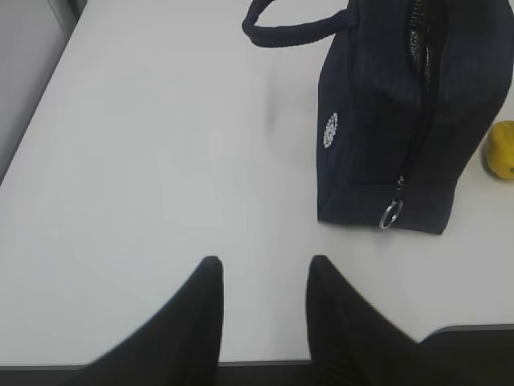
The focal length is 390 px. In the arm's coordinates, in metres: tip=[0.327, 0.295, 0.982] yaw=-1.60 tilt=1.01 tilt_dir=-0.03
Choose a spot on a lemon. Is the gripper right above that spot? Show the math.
Lemon: at (502, 148)
Spot straight below the gripper: below the picture
Offset right in the picture ≈ 0.254 m
Offset up in the picture ≈ 0.239 m
Picture right, in the arm's axes = (cos(yaw), sin(yaw)) = (cos(-1.60), sin(-1.60)) = (-0.029, -1.000)
Picture up, in the arm's axes = (-sin(yaw), cos(yaw)) = (1.000, -0.029)
Move = offset right · picture right + offset up · picture up = 0.254 · (-0.029, -1.000) + 0.239 · (1.000, -0.029) = (0.232, -0.261) m
New position = tip + move = (0.327, 0.295) + (0.232, -0.261) = (0.559, 0.034) m
Distance to move = √(0.232² + (-0.261)²) = 0.349 m
Lined up (within 0.02 m)? 0.349 ≥ 0.02, so no
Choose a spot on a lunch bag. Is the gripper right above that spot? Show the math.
Lunch bag: at (377, 121)
Spot straight below the gripper: below the picture
Offset right in the picture ≈ 0.088 m
Offset up in the picture ≈ 0.176 m
Picture right, in the arm's axes = (cos(yaw), sin(yaw)) = (cos(-1.60), sin(-1.60)) = (-0.029, -1.000)
Picture up, in the arm's axes = (-sin(yaw), cos(yaw)) = (1.000, -0.029)
Move = offset right · picture right + offset up · picture up = 0.088 · (-0.029, -1.000) + 0.176 · (1.000, -0.029) = (0.173, -0.093) m
New position = tip + move = (0.327, 0.295) + (0.173, -0.093) = (0.500, 0.202) m
Distance to move = √(0.173² + (-0.093)²) = 0.196 m
Lined up (within 0.02 m)? 0.196 ≥ 0.02, so no
